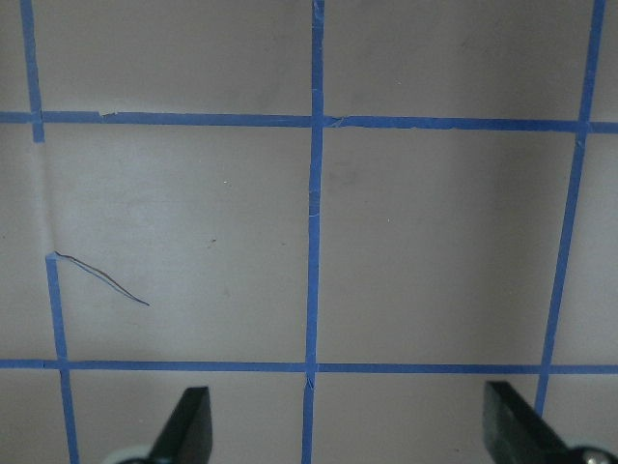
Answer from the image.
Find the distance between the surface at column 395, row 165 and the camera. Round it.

Around 41 centimeters.

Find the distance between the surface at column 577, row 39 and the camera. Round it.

Around 38 centimeters.

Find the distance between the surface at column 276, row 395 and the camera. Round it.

Around 46 centimeters.

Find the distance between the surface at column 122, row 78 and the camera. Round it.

Around 39 centimeters.

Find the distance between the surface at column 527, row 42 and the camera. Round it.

Around 38 centimeters.

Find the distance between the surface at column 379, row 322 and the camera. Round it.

Around 44 centimeters.

